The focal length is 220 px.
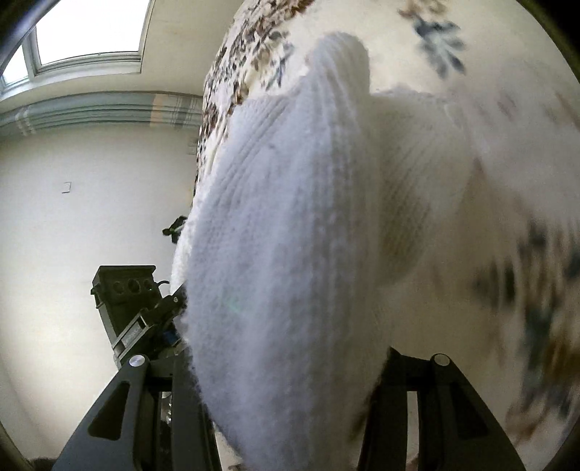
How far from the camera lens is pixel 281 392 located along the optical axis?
48 mm

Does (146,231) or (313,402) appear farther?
(146,231)

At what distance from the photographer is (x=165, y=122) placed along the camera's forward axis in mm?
1611

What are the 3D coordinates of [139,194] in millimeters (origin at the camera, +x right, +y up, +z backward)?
(-1184, 422, -1465)

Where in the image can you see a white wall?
[73, 217]

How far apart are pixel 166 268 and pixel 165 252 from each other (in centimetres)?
12.5

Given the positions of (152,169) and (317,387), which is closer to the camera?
(317,387)

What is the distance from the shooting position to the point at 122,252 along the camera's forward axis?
1331 mm

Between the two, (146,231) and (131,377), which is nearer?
(131,377)

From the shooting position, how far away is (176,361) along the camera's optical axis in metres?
0.070

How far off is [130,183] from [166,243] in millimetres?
594

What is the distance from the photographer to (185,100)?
144.4 centimetres

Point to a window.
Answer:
(86, 28)

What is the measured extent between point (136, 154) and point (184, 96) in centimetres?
62.4

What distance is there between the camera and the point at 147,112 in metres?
1.456

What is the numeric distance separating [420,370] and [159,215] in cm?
187.5

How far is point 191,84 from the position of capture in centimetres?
136.6

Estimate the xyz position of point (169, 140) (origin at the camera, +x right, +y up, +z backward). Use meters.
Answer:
(-1.066, 0.964, -1.651)

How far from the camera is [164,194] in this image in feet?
5.280
